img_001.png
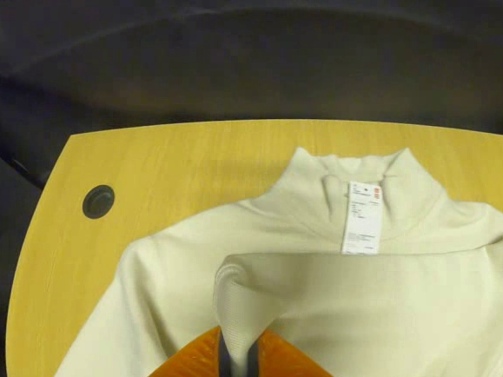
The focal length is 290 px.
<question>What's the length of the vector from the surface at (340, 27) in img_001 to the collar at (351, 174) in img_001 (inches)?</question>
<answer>7.6</answer>
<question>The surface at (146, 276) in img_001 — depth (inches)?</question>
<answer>11.1</answer>
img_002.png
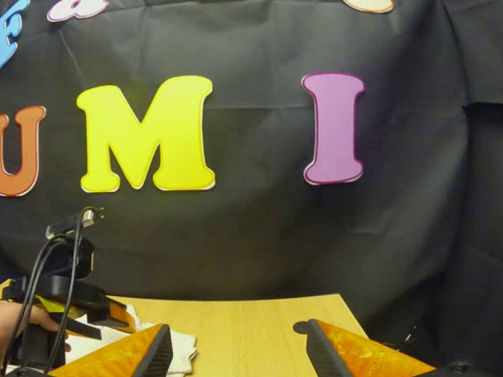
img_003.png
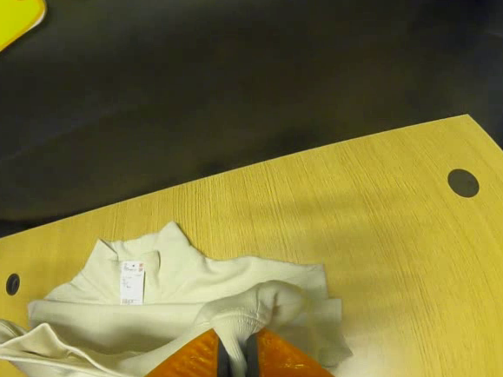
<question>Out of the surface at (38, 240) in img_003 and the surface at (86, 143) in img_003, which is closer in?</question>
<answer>surface at (86, 143) in img_003</answer>
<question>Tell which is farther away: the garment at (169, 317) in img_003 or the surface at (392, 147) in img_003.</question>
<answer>surface at (392, 147) in img_003</answer>
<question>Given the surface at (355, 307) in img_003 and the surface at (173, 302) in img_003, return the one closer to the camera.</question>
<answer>surface at (355, 307) in img_003</answer>
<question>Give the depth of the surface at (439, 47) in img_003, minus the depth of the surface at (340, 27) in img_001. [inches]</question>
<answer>1.7</answer>
